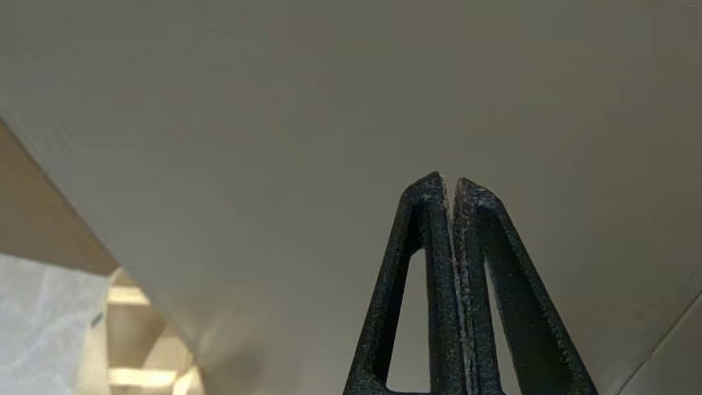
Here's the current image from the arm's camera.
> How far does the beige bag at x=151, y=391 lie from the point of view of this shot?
91.1 centimeters
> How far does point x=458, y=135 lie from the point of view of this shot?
35.2 centimeters
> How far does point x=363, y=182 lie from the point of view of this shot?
42.4 centimeters
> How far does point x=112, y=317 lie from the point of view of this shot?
90.7 centimeters
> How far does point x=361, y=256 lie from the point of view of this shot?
50.7 centimeters
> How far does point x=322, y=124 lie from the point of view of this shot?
39.1 centimeters
